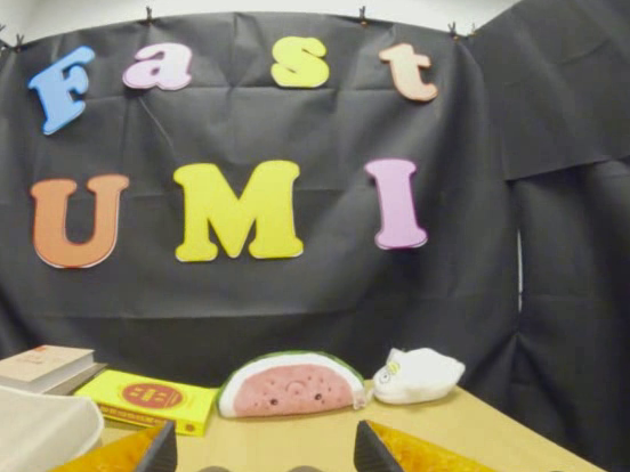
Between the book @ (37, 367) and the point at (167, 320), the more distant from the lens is the point at (167, 320).
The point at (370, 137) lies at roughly 114 cm from the camera.
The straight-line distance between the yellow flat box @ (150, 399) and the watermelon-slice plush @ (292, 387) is 28 cm.
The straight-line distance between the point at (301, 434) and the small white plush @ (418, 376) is 27 cm.
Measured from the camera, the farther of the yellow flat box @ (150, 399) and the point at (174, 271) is the point at (174, 271).
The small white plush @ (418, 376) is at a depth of 68 cm.
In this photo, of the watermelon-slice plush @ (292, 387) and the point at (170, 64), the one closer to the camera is the watermelon-slice plush @ (292, 387).
